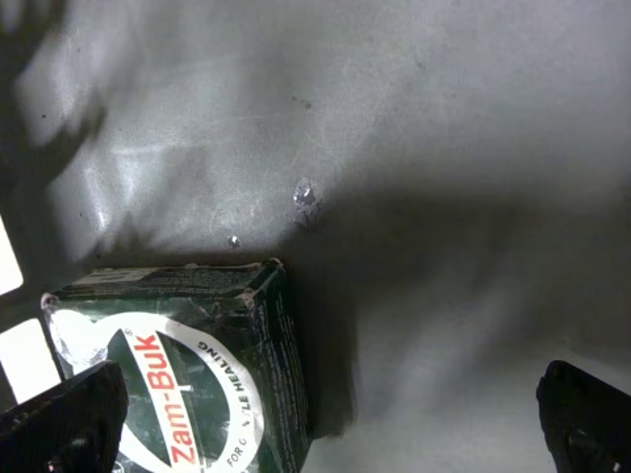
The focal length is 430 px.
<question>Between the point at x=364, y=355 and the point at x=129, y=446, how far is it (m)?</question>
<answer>0.074 m</answer>
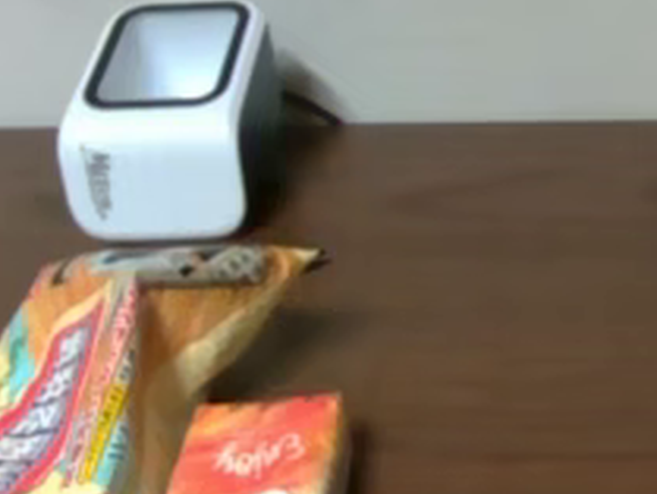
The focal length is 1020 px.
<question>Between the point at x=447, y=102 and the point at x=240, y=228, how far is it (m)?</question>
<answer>0.160 m</answer>
